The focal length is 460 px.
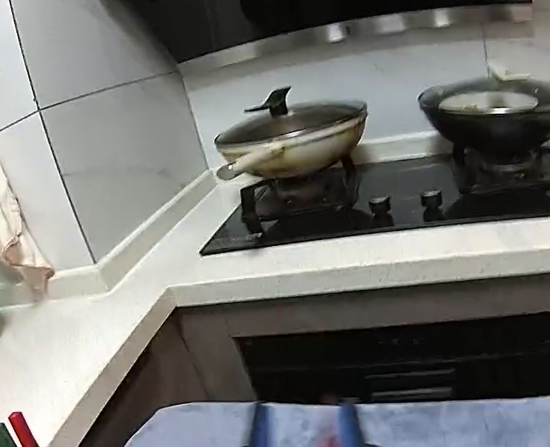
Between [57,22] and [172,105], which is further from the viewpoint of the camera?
[172,105]

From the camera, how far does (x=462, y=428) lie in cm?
39.9

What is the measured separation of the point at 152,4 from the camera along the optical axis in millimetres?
997

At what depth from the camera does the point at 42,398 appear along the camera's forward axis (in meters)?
0.548

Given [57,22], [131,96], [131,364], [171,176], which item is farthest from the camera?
[171,176]

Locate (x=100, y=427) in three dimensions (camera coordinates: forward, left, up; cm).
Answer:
(55.1, 24.2, -26.6)

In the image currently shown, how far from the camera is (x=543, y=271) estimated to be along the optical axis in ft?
1.981

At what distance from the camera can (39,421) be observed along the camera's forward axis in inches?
19.73

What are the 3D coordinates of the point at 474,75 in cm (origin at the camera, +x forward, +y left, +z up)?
(106.1, -49.4, 39.3)

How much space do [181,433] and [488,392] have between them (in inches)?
21.42

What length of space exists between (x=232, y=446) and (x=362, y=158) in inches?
34.40

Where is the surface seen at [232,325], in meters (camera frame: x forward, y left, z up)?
(0.791, 0.076, -0.176)

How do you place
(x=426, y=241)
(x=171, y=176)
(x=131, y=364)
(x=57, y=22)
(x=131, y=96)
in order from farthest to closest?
(x=171, y=176) > (x=131, y=96) > (x=57, y=22) > (x=426, y=241) > (x=131, y=364)

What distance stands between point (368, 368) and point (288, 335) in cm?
15.4

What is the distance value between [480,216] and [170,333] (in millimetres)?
568

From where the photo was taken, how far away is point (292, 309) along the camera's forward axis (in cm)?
74.8

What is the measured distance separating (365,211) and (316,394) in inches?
14.04

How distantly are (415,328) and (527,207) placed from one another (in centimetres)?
29.1

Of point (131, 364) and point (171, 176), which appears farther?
point (171, 176)

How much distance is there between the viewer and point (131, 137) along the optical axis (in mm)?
986

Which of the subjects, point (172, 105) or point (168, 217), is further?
point (172, 105)

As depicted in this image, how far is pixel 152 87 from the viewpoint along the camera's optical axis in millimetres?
1094

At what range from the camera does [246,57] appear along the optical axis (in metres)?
1.144
